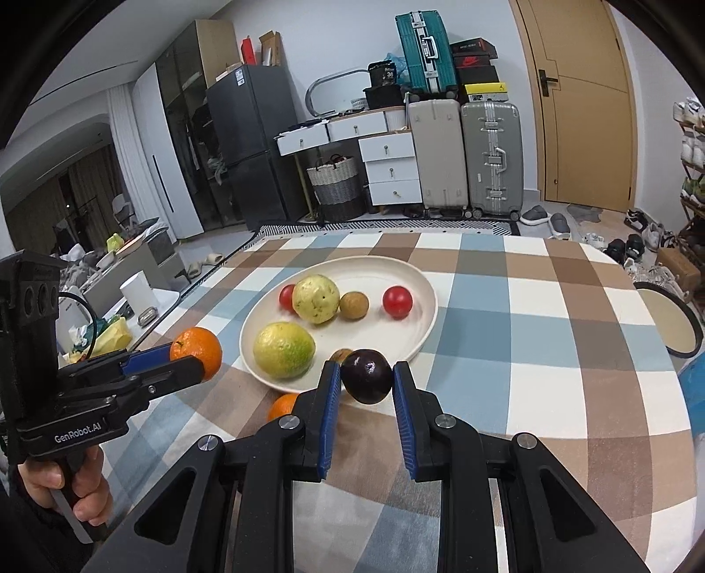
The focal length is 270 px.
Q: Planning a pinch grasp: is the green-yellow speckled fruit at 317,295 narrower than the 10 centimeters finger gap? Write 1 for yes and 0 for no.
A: 1
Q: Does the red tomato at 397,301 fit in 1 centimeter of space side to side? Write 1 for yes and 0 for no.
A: 0
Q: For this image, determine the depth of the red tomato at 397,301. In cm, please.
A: Around 25.6 centimeters
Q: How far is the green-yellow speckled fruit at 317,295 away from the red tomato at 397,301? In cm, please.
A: Around 7.7 centimeters
